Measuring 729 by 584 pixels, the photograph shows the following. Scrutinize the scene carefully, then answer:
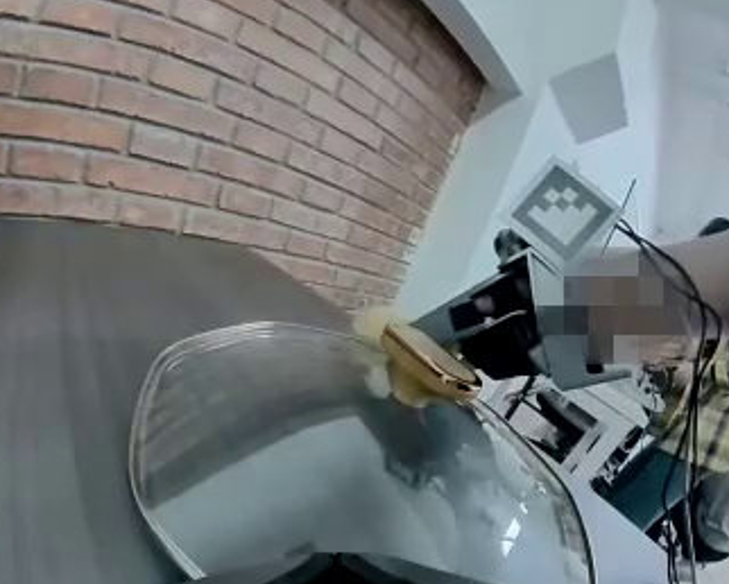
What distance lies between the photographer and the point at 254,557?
98 millimetres

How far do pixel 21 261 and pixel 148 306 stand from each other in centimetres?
16.4

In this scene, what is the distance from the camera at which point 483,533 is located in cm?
15.2

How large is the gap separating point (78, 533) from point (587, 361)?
1.033ft

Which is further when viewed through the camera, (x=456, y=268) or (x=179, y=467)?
(x=456, y=268)

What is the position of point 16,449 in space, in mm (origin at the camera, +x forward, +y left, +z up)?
(91, 147, -56)

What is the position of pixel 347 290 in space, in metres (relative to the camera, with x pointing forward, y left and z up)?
(0.978, 0.047, 0.004)

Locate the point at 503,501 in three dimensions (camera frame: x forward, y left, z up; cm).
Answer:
(18.5, -9.4, -12.9)

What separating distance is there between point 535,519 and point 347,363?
0.196m

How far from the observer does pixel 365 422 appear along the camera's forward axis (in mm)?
220

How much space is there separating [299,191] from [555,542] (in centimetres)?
74.9

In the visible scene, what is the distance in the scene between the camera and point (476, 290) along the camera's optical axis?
0.262 metres

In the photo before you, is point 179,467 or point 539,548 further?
point 539,548

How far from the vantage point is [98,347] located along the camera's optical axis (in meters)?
0.184

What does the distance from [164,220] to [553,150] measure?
114.4cm

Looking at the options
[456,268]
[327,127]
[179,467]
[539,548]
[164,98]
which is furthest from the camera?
[456,268]

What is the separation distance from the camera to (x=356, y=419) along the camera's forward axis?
219mm

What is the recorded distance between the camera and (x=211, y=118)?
57.5 centimetres

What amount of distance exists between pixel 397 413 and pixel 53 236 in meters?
0.480

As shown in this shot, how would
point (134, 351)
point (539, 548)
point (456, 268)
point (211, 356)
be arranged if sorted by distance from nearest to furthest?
point (539, 548)
point (134, 351)
point (211, 356)
point (456, 268)

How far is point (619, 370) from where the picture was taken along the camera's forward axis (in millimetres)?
226

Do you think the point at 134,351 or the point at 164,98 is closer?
the point at 134,351

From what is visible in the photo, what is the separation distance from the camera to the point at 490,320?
26.1cm
